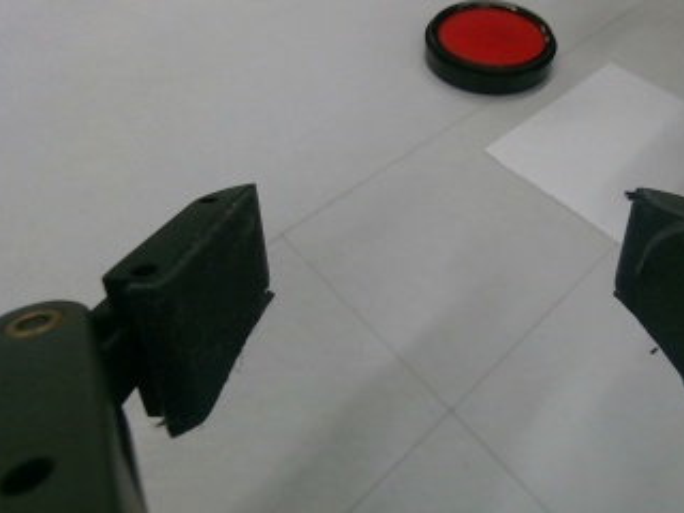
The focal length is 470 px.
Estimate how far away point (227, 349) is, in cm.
8.0
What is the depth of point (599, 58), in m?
0.255
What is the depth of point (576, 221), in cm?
19.0
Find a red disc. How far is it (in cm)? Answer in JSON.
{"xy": [490, 37], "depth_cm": 24.2}
